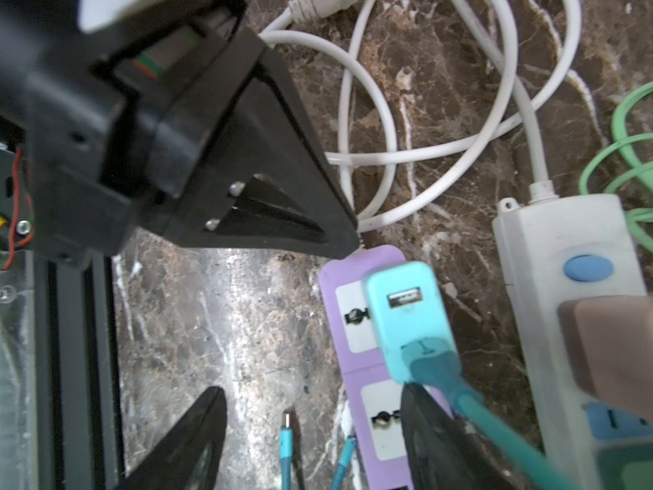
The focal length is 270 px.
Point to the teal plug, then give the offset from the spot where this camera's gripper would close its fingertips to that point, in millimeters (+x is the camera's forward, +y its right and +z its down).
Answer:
[406, 322], offset (8, 35, -23)

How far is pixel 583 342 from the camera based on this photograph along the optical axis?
12.9 cm

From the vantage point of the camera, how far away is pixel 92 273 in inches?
7.69

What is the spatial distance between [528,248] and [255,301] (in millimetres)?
161

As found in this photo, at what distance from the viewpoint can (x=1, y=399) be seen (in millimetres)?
183

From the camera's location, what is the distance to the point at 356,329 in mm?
148

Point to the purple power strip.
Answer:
(346, 267)

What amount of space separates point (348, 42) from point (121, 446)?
1.005ft

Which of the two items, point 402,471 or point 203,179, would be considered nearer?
point 203,179

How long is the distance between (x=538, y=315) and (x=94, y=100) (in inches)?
7.56

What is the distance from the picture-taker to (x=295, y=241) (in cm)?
12.2

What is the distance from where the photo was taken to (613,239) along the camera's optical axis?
0.480 feet

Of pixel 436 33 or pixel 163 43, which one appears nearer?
pixel 163 43

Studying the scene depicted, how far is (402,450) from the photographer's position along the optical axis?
0.14m

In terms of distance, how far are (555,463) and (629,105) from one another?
0.669ft

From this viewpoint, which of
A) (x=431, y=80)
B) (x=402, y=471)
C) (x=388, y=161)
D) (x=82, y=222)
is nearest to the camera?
(x=82, y=222)

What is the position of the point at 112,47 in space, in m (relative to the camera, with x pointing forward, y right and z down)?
(0.054, -0.044, -0.038)

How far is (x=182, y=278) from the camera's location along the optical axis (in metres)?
0.19

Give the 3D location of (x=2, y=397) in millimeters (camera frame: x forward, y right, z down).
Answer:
(183, -228, 100)
